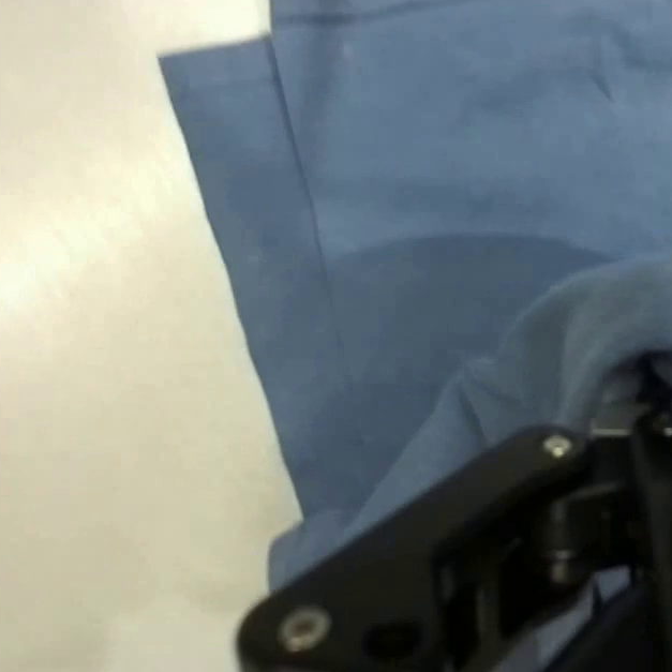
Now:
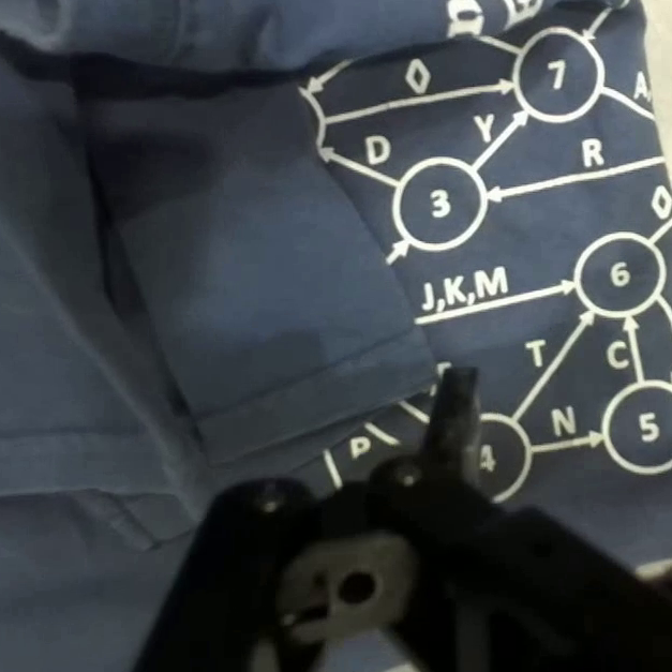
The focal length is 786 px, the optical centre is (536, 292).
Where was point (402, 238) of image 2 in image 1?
out of view
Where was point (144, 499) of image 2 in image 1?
hidden
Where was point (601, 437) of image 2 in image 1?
out of view
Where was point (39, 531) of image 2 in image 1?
hidden
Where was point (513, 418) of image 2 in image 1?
out of view
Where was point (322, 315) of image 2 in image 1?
hidden
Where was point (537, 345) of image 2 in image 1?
out of view
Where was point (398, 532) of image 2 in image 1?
on the gripper
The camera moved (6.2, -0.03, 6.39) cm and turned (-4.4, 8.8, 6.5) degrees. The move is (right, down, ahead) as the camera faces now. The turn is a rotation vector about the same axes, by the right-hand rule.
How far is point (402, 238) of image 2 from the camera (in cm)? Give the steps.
In image 1: out of view, so can't triangulate
Depth by eye ≈ 23.4 cm
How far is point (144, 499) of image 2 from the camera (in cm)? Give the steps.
In image 1: hidden, so can't triangulate
Depth by eye ≈ 22.9 cm
